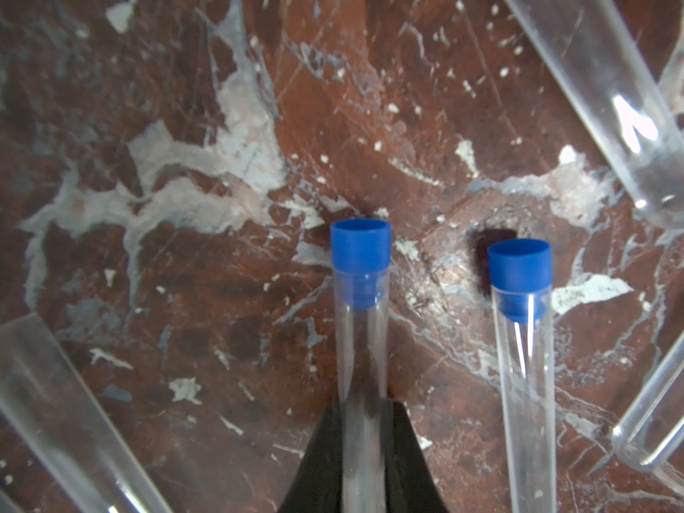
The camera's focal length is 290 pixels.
What's the camera depth reading for the surface at column 244, row 312?
Answer:
Around 3.5 in
Measure how far the surface at column 676, row 436 and the surface at column 91, row 329 are from each other.
Answer:
Around 8.0 in
Estimate, in the real 3D scene, the distance from the surface at column 134, row 290 to the surface at column 244, row 312.
Answer:
Around 1.2 in
